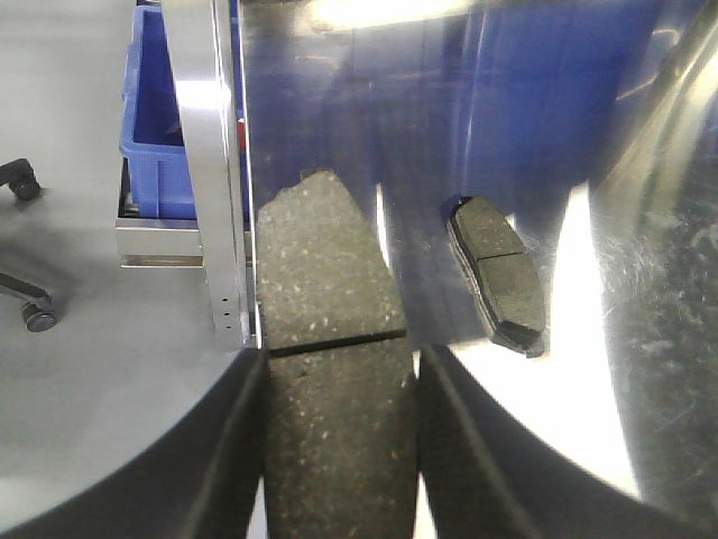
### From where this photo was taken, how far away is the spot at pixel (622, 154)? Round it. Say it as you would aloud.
seventeen inches

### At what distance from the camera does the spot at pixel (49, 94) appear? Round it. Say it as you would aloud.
fifty-six inches

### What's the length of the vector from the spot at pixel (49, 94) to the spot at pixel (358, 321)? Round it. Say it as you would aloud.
sixty-one inches

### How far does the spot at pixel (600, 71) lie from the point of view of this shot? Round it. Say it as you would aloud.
nineteen inches

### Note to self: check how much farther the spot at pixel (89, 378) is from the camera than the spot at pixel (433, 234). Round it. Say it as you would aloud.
twenty-nine inches

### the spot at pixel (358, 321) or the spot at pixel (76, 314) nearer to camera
the spot at pixel (358, 321)

